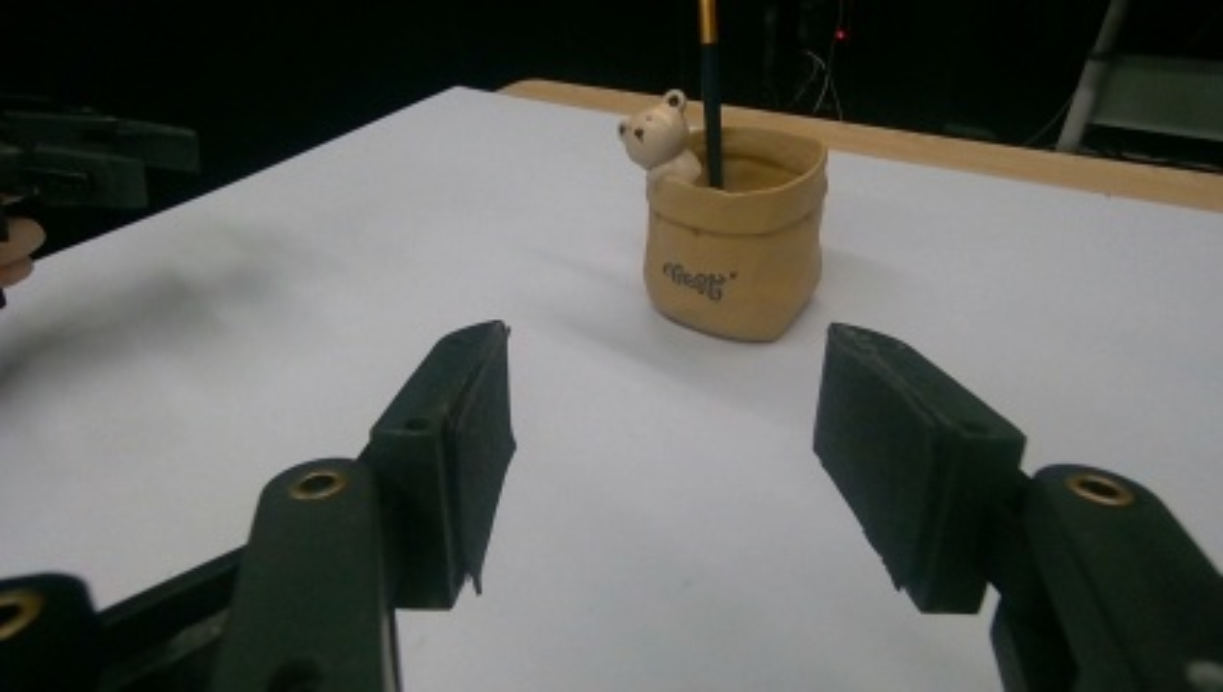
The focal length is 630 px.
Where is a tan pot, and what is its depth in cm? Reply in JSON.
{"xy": [731, 243], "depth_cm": 25.8}
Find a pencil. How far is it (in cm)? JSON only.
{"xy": [711, 79], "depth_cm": 28.3}
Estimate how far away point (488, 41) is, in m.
1.063
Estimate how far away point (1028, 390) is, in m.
0.247
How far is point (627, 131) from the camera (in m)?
0.262
